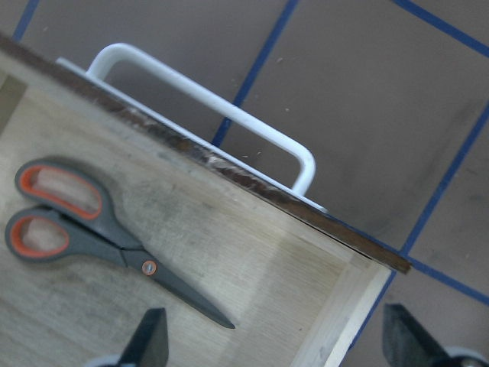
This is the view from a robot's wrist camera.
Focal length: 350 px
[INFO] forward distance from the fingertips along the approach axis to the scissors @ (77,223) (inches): 4.2
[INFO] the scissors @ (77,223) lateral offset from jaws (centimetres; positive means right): -14.0
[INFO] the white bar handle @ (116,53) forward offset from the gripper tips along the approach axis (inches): 3.4
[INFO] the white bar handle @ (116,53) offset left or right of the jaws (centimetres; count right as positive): -9.8
